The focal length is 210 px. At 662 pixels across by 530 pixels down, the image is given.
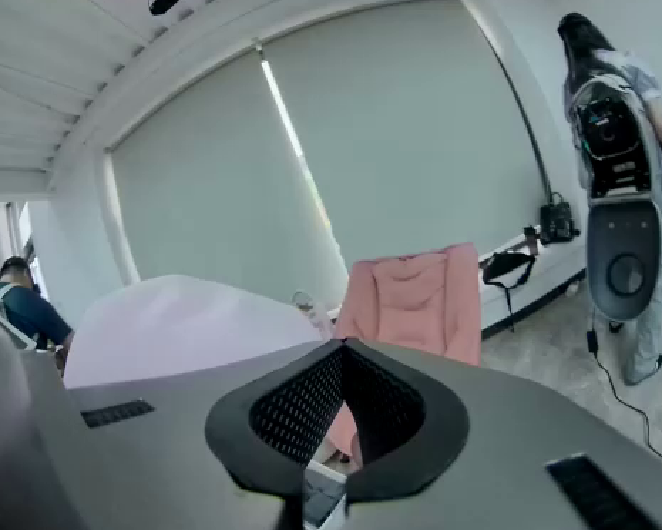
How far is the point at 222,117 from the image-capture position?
1209mm

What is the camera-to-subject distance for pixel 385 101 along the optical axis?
3.577 ft

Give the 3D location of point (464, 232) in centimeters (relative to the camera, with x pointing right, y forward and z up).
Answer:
(89.8, 127.9, 19.4)

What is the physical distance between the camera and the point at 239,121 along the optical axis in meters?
1.21

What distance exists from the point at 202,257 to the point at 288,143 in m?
1.02

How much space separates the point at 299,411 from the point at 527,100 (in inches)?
82.01

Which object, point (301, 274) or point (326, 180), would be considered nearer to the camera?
point (326, 180)

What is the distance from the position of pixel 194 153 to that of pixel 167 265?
0.90m

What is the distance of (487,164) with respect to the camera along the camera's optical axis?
114.5cm

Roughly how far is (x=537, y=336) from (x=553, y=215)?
88.5cm

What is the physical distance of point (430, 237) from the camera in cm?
129.9

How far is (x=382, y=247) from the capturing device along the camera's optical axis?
1335 millimetres

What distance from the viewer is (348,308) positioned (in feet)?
3.36

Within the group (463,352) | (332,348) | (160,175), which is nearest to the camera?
(332,348)

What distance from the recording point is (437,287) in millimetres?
798

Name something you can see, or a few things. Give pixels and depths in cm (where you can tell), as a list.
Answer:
- cloth [184,324]
- seat [417,302]: 86.6 cm

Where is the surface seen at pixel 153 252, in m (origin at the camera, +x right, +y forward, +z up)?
(-1.460, 1.527, 0.049)

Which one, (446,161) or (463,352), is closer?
(463,352)
